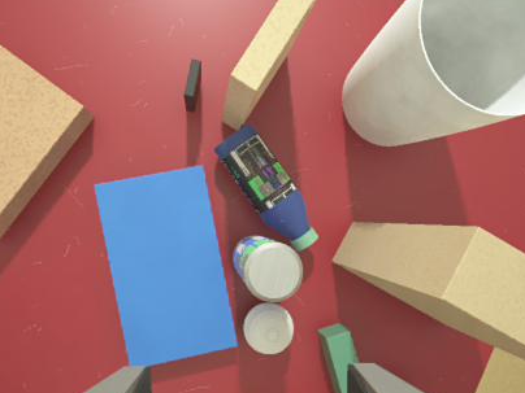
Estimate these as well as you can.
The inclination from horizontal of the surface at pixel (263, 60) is 0 deg.
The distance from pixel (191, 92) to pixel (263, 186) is 12 centimeters.
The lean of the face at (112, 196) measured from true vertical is 90 deg.
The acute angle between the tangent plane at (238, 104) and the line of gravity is 0 deg.
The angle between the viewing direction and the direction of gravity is 9 deg.
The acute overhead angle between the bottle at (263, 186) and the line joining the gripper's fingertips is 56 deg.
